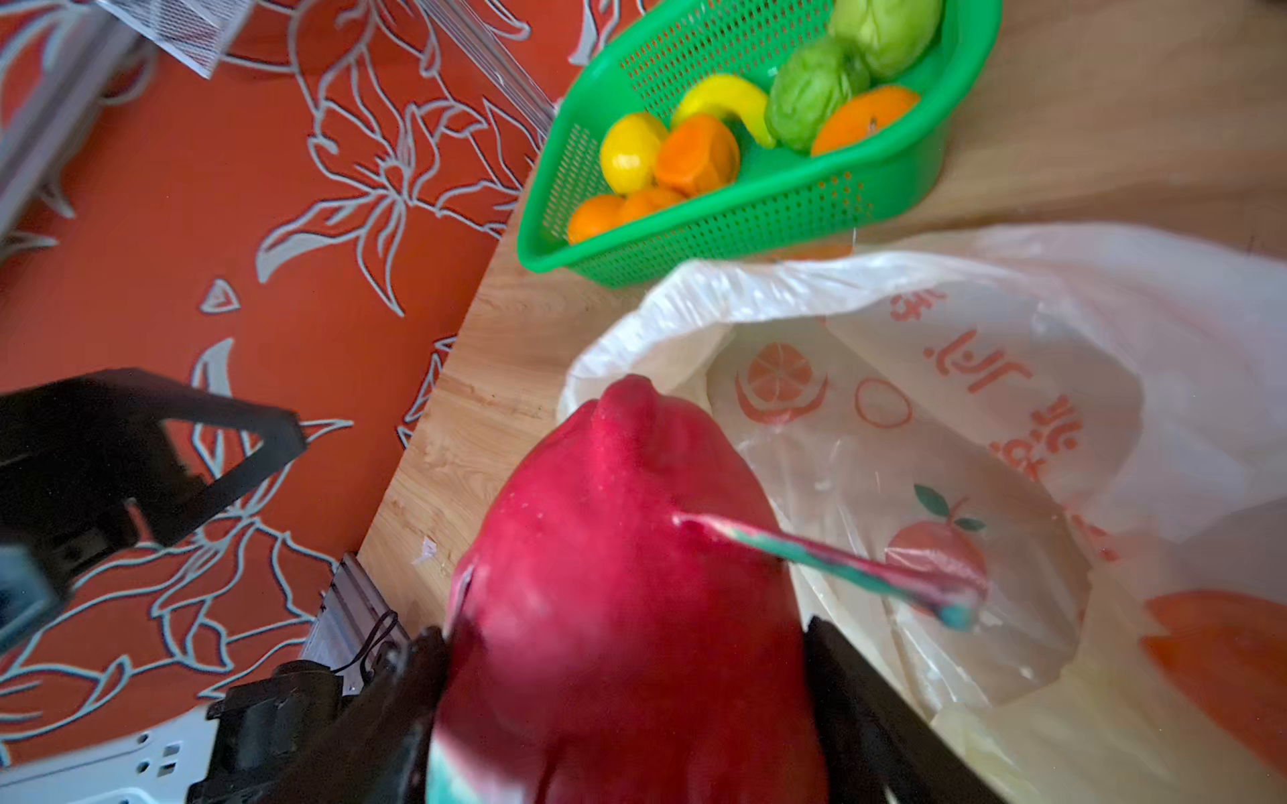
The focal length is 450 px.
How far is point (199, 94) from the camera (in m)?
0.50
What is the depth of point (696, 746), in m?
0.07
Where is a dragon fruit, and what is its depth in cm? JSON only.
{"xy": [612, 557], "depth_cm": 7.5}
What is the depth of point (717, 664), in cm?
7.0
